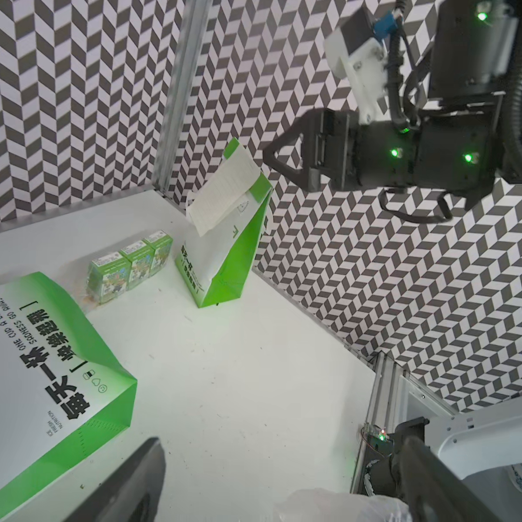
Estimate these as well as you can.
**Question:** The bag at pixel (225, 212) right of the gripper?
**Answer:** no

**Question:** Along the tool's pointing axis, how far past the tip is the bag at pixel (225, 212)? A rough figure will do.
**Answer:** 0.38 metres

